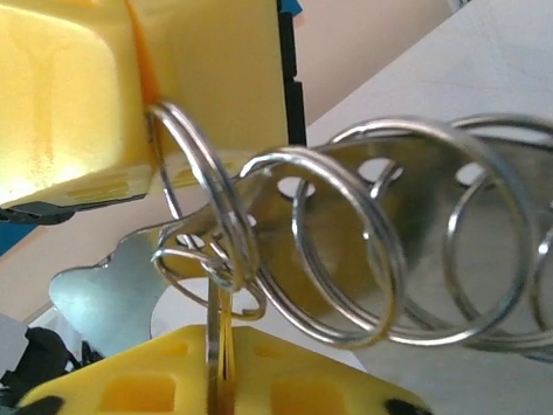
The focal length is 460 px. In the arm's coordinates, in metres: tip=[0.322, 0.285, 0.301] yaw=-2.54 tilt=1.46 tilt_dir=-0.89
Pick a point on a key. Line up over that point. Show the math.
Key: at (218, 339)
Spot straight below the gripper: below the image
Gap right in the image ≈ 0.007 m
Gap up in the image ≈ -0.009 m (measured parallel to the ground, though from here the point appears above the landing spot)
Image right, in the arm's axes = (cos(yaw), sin(yaw)) = (cos(-2.54), sin(-2.54)) = (-0.824, -0.566)
Image up, in the arm's axes = (-sin(yaw), cos(yaw)) = (0.566, -0.824)
Move = gap right × image right + gap up × image up = 0.007 × (-0.824, -0.566) + (-0.009) × (0.566, -0.824) = (-0.011, 0.003) m
New position = tip + move = (0.322, 0.285) + (-0.011, 0.003) = (0.311, 0.288) m
Distance to move = √((-0.011)² + 0.003²) = 0.011 m
Already lined up (within 0.02 m)? 0.011 < 0.02, so yes
